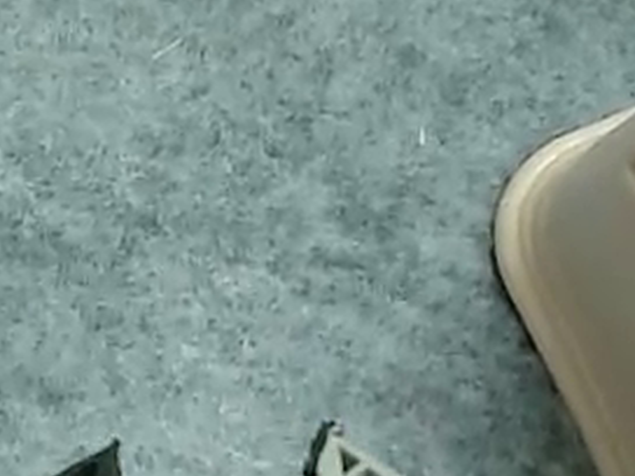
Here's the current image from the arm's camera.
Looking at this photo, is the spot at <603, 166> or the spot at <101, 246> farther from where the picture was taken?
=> spot at <101, 246>
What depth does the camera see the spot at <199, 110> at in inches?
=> 6.7
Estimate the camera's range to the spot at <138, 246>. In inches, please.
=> 6.5
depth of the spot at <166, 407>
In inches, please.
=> 6.4
